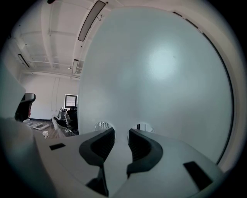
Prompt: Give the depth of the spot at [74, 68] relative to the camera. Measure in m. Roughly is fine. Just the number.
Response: 2.11

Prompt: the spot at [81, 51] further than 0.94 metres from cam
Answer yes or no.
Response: Yes.

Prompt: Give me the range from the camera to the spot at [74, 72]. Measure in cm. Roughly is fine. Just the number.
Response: 239

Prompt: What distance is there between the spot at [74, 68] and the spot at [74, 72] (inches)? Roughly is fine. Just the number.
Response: 15

